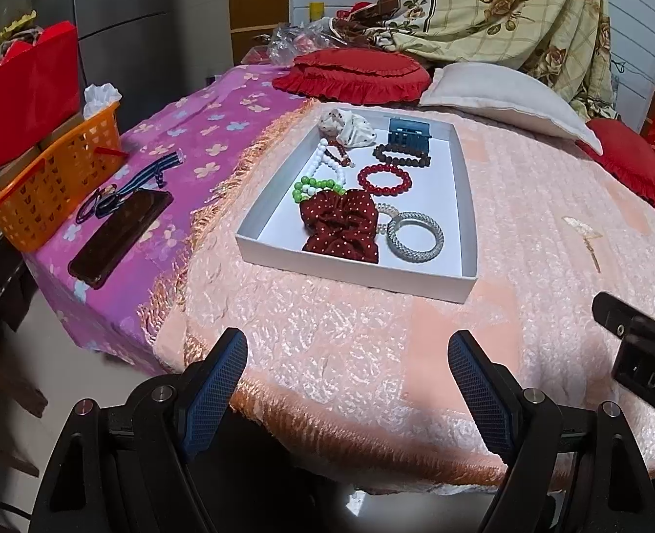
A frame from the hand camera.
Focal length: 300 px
- From the camera, how far is pixel x=580, y=200 (cm)?
= 35.3
- the depth at pixel x=385, y=233 (cm)?
= 29.2
- How far back from the lens is pixel x=298, y=439 (cm)?
= 18.8
- Going by depth from the camera, is pixel x=329, y=178 the nearer one relative to pixel x=587, y=114?
= Yes
- What distance separates pixel x=311, y=378 from the camera (cm)?
= 20.2
- If I drew a straight line from pixel x=329, y=178 to pixel x=385, y=233, how long would it be (cm)?
= 11.5
- camera to pixel x=354, y=439 distance pls
Measure in cm.
= 17.7
- What's the length of the vector from pixel x=587, y=114 to pixel x=311, y=378 (cm)?
= 134.9
